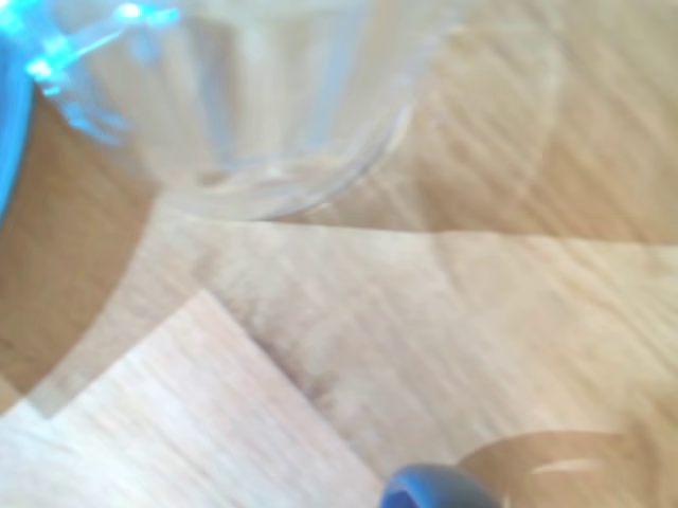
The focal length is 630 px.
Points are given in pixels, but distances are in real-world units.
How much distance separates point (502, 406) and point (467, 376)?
0.047 feet

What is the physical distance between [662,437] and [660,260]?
0.177 ft

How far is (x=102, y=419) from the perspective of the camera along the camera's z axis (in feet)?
0.566

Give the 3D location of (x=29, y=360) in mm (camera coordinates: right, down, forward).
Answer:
(-84, 27, 169)

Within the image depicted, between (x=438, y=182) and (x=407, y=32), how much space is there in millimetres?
42

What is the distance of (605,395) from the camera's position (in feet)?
0.629

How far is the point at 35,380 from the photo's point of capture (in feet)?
0.557

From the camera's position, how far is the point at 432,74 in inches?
7.06

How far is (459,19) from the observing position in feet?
0.588

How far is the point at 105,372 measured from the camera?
0.172 m

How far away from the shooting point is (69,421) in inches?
6.74

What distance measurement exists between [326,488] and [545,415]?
6.8cm

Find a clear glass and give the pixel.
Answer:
(266, 106)

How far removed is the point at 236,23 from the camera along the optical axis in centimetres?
16.8

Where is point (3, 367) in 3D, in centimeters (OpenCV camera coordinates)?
(-9.1, 2.9, 16.8)
